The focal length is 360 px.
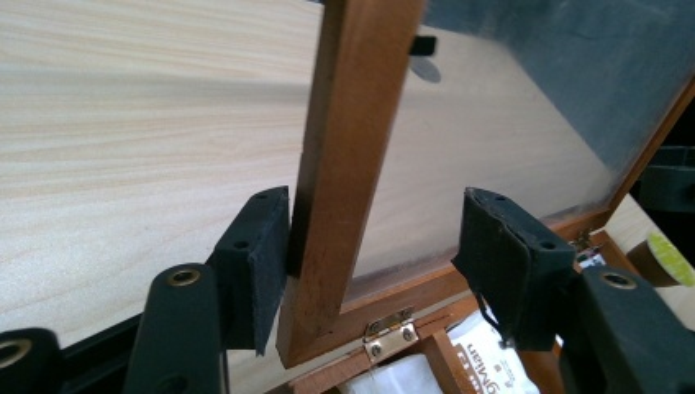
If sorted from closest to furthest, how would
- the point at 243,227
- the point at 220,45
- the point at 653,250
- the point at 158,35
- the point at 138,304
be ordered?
the point at 243,227 < the point at 138,304 < the point at 158,35 < the point at 220,45 < the point at 653,250

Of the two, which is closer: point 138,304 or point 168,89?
point 138,304

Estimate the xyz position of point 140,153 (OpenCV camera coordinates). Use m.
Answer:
(-0.108, -0.022, 0.185)

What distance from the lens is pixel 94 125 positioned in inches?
7.14

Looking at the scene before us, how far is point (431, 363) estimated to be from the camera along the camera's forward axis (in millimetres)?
142

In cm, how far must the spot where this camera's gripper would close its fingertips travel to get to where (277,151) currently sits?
13.2

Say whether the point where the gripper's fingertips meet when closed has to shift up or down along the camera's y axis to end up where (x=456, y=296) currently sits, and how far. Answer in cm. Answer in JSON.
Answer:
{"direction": "down", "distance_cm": 3.9}

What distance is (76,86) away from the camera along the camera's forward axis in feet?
0.62

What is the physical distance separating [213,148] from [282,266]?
5.69 inches

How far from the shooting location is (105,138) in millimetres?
181

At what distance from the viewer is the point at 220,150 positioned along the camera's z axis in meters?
0.21

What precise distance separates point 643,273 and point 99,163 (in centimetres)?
42.9

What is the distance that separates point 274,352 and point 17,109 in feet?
0.55

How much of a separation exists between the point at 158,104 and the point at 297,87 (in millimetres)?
103

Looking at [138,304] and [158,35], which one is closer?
[138,304]

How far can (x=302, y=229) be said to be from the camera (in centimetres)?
7.9

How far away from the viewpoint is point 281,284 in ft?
0.28

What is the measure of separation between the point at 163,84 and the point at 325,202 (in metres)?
0.19

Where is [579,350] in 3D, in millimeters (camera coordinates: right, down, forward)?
(43, 28, 64)

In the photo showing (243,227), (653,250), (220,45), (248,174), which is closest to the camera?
(243,227)

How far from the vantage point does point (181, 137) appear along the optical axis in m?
0.20

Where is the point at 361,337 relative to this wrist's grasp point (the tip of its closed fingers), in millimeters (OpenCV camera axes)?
(-5, 45, 18)

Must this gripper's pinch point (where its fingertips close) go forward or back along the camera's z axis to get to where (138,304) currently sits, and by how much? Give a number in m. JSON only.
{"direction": "forward", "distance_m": 0.035}

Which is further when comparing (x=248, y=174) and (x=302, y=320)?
(x=248, y=174)

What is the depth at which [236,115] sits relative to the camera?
0.752 feet

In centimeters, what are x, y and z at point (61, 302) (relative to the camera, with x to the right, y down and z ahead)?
(-11.0, 4.1, 13.6)

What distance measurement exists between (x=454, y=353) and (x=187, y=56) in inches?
9.36
